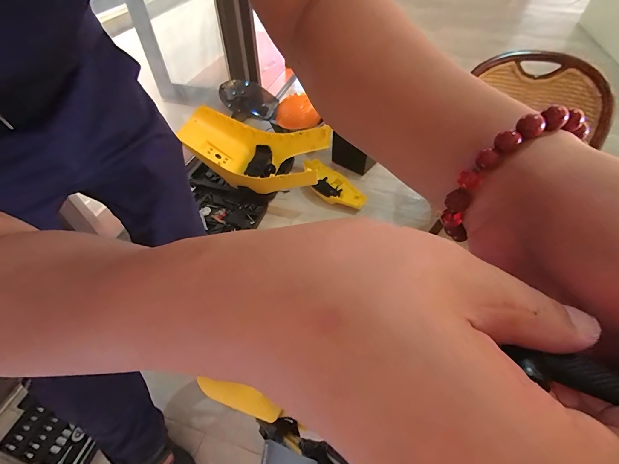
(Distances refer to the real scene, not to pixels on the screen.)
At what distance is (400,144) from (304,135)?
4.063 feet

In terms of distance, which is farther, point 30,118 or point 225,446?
point 225,446

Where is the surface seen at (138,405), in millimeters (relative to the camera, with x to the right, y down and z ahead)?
(-394, 399, 696)

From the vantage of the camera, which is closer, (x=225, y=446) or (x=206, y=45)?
(x=225, y=446)

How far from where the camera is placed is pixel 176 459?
0.762m

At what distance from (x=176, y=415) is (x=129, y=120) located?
30.84 inches

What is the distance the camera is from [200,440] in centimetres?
80.7

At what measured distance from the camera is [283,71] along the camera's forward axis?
2324 millimetres

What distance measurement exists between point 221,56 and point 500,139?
1.743 m

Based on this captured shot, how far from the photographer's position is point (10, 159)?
36.5 centimetres

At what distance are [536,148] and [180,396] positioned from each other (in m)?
1.018

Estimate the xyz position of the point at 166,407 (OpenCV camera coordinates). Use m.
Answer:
(-0.401, 0.492, 0.846)

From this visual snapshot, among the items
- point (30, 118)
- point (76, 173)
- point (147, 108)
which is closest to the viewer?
point (30, 118)

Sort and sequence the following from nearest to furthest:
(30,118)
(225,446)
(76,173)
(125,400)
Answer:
(30,118), (76,173), (125,400), (225,446)

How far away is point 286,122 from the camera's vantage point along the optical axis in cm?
151.6

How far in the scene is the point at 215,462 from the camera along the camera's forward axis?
777mm

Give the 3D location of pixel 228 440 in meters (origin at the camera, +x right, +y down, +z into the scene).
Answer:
(-0.216, 0.554, 0.806)

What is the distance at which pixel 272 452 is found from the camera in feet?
1.160

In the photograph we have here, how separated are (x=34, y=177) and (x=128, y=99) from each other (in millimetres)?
178

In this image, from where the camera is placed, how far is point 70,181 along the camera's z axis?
441mm

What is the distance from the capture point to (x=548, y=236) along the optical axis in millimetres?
112

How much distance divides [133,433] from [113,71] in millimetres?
717

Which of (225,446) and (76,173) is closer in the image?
(76,173)
